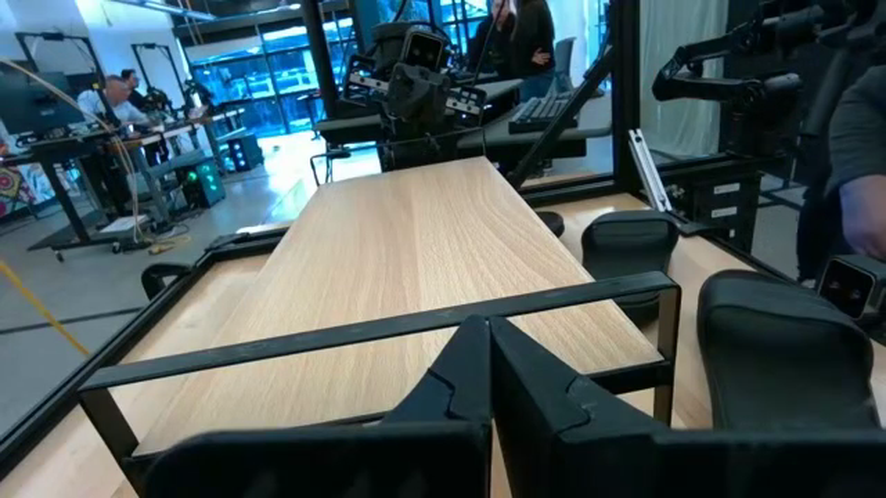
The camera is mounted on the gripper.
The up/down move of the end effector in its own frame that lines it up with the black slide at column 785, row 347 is 112 millimetres down.
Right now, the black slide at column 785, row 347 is 307 millimetres from the gripper tips.
